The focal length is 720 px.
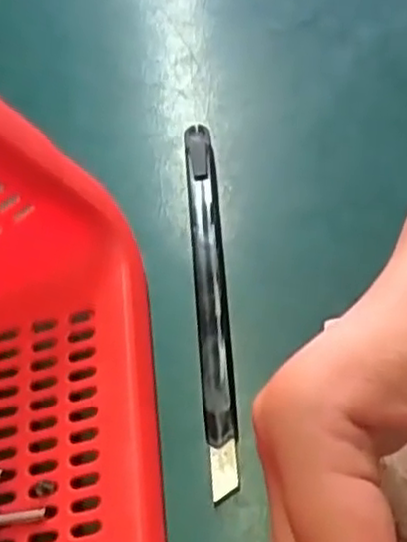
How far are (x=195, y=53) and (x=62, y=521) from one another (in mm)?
219

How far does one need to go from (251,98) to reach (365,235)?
0.280 feet

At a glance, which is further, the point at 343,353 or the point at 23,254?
the point at 23,254

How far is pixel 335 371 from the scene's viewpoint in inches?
6.56

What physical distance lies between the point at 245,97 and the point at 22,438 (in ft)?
0.568

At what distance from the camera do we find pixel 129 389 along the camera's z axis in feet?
0.822

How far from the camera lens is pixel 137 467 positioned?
23.8 centimetres

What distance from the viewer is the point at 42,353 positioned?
26.6cm

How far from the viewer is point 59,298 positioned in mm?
270

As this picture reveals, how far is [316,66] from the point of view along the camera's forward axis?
33.0 centimetres

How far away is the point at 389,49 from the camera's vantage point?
33.0 centimetres

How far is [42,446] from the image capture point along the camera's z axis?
250 mm

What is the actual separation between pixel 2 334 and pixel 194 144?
10.9cm

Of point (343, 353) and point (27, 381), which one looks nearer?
point (343, 353)

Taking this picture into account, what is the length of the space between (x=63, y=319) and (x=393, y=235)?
0.437 feet

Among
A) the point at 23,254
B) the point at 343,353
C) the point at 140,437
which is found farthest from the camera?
the point at 23,254

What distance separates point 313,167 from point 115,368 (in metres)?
0.121

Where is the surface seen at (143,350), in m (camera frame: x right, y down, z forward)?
(-0.021, 0.028, 0.260)

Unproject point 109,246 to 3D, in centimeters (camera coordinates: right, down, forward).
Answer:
(-3.5, -0.9, 27.1)

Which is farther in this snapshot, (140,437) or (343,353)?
(140,437)

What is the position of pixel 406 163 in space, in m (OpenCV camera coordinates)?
(0.087, -0.046, 0.301)

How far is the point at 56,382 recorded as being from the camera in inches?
10.20

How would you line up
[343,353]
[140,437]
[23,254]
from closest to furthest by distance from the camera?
[343,353]
[140,437]
[23,254]
